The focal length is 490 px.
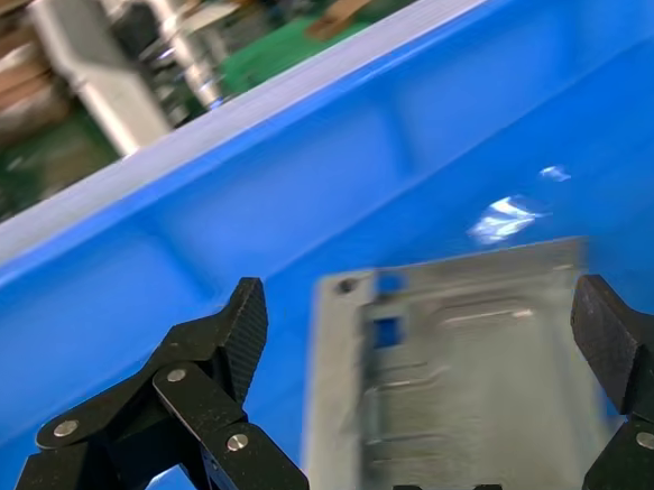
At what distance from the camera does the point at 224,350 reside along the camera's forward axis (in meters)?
0.123

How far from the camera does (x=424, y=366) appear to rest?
20.7 centimetres

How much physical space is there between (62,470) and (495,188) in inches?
8.96

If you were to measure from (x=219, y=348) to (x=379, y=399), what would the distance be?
0.103 metres

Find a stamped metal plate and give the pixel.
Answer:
(468,367)

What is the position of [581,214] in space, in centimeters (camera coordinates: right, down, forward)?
(12.6, -1.5, 22.8)

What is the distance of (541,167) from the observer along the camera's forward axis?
0.254 m

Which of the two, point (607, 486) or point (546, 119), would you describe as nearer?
point (607, 486)

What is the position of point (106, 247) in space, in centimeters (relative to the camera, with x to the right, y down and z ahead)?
(-9.6, 0.1, 22.7)

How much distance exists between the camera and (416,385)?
0.665 ft

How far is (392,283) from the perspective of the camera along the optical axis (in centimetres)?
23.9

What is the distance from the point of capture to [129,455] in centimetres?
10.3

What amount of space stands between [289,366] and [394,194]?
0.111 m

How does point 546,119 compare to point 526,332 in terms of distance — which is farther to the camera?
point 546,119

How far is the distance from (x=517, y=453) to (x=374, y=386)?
6.5 cm

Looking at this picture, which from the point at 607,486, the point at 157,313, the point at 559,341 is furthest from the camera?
the point at 157,313

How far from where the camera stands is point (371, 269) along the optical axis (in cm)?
25.0

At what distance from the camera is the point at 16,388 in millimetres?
246
